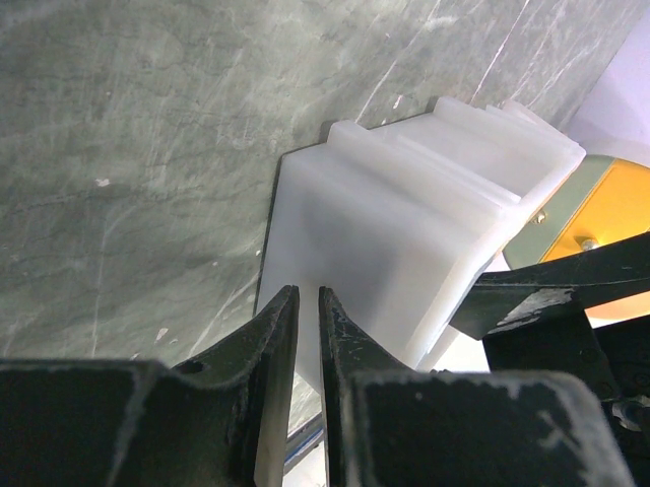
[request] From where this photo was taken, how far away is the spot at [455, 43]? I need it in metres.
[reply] Its depth is about 0.200 metres.
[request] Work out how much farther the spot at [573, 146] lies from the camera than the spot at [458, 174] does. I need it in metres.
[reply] It's 0.051 metres deeper.
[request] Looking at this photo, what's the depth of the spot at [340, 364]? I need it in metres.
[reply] Approximately 0.076 metres.
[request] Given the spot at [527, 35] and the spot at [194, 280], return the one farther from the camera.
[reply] The spot at [527, 35] is further.
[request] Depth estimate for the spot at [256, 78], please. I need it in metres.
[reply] I'd say 0.116 metres.
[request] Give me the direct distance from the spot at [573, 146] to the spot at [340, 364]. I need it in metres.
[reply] It comes to 0.176 metres.
